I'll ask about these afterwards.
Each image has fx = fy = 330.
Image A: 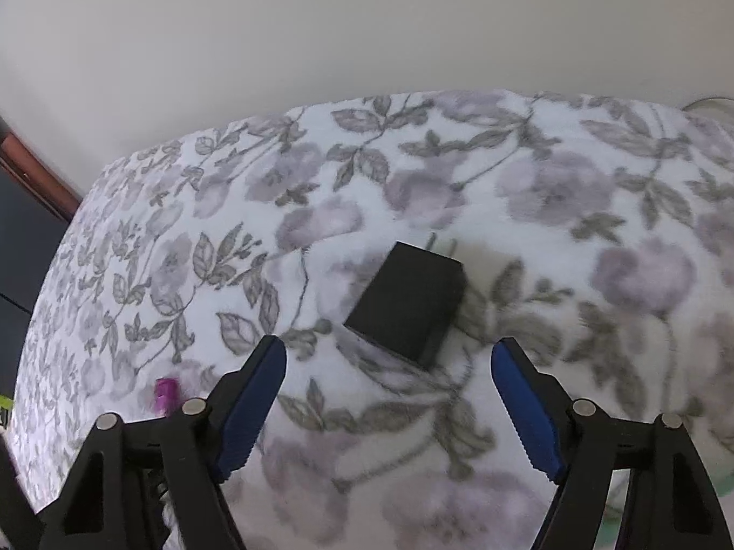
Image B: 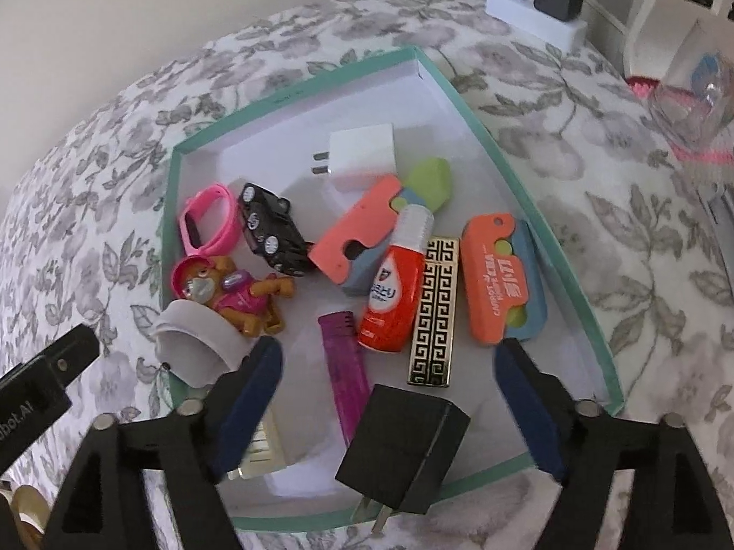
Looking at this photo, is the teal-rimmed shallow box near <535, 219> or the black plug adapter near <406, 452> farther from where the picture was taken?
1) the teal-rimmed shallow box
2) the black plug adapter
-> 1) the teal-rimmed shallow box
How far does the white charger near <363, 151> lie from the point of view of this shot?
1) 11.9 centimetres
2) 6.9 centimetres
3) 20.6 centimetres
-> 3) 20.6 centimetres
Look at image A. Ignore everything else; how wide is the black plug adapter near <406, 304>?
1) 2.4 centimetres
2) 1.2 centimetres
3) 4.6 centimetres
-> 3) 4.6 centimetres
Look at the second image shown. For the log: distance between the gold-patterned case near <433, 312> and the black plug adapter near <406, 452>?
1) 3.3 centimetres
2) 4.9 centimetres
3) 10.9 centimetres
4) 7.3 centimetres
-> 4) 7.3 centimetres
